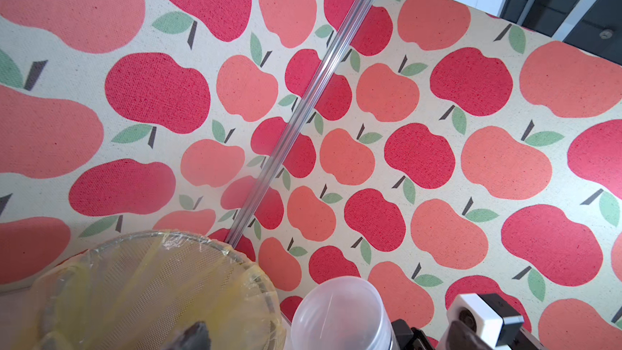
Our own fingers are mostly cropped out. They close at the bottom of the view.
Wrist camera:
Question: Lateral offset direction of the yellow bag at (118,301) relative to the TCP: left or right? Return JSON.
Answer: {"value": "left"}

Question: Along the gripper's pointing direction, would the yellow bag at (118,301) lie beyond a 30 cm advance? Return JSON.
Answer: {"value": false}

